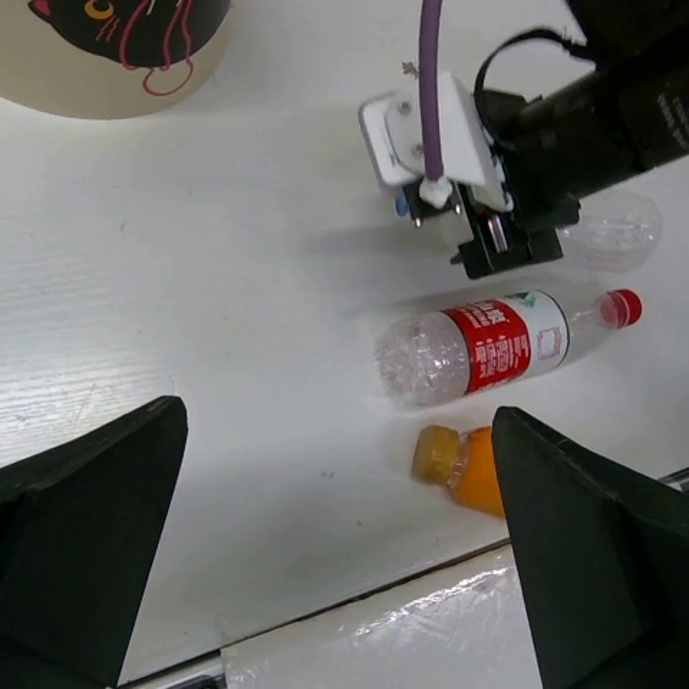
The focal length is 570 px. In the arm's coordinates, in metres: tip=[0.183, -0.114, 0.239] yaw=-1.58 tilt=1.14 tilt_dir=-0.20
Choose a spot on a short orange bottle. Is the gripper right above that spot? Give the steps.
Short orange bottle: pixel (455, 460)
Spot straight below the gripper: (209, 446)
Offset right in the picture ≈ 0.156 m
Offset up in the picture ≈ -0.006 m
Picture right, in the arm's axes = (cos(yaw), sin(yaw)) = (cos(-1.58), sin(-1.58)) = (-0.009, -1.000)
Picture up, in the arm's axes = (-sin(yaw), cos(yaw)) = (1.000, -0.009)
Move = offset right × picture right + offset up × picture up = 0.156 × (-0.009, -1.000) + (-0.006) × (1.000, -0.009) = (-0.007, -0.156) m
Target = tip + move = (0.183, -0.114) + (-0.007, -0.156) = (0.176, -0.270) m
Distance to move = √((-0.007)² + (-0.156)²) = 0.156 m
Lined up (within 0.02 m)? 0.156 ≥ 0.02, so no
